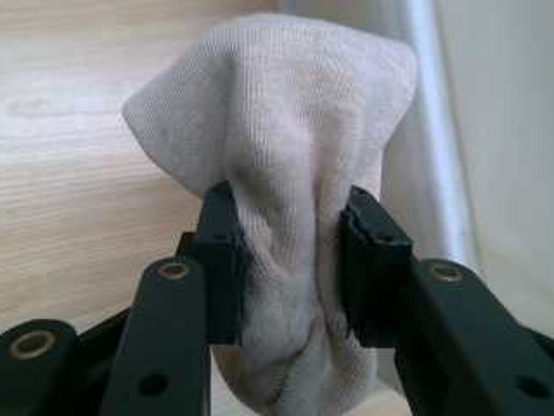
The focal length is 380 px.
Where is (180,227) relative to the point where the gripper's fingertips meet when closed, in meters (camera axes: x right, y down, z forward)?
(-0.052, 0.008, 0.083)

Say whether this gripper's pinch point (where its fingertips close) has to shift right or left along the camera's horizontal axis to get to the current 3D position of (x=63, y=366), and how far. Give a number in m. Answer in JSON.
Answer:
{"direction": "left", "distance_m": 0.032}

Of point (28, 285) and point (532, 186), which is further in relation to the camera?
point (532, 186)

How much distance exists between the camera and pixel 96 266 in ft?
0.593

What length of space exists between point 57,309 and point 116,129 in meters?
0.094

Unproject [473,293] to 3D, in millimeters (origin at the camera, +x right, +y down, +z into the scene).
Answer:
(35, 15, 70)

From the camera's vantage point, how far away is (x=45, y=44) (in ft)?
0.566

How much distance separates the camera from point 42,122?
0.172 m

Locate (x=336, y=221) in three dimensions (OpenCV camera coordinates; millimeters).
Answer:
(14, 3, 93)

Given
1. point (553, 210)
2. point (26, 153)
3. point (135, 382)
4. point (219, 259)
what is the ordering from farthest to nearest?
point (553, 210)
point (26, 153)
point (219, 259)
point (135, 382)

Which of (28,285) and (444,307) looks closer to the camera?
(444,307)

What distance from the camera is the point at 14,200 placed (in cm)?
16.8

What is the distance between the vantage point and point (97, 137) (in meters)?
0.181

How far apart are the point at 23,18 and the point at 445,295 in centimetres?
21.0

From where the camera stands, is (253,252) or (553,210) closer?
(253,252)

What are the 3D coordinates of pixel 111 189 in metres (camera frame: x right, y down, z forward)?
(-0.083, -0.009, 0.183)

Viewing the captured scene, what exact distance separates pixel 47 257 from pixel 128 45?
11.3 cm

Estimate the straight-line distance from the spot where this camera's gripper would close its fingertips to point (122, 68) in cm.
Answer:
13.0

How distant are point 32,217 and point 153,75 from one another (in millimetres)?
93

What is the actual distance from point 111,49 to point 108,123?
0.038 metres

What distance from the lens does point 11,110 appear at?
16.8cm

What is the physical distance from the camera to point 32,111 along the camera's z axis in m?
0.171

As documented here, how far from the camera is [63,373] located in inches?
2.05

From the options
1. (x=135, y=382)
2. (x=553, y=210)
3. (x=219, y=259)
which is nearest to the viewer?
(x=135, y=382)

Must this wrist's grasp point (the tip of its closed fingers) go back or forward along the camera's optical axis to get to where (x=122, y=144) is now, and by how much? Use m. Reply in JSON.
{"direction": "forward", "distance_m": 0.073}

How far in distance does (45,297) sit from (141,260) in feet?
0.156

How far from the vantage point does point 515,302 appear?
0.222 meters
